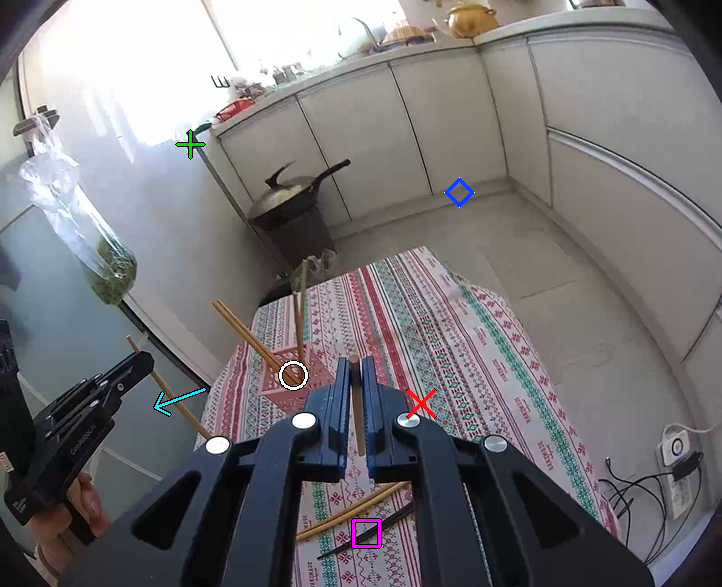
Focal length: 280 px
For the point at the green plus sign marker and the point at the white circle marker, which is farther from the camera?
point at the green plus sign marker

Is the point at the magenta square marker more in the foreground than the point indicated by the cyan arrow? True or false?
true

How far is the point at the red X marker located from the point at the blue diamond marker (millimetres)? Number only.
1128

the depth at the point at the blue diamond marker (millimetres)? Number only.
1190

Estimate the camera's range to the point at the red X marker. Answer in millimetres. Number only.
357

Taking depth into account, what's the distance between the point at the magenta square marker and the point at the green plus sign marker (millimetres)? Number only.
1226

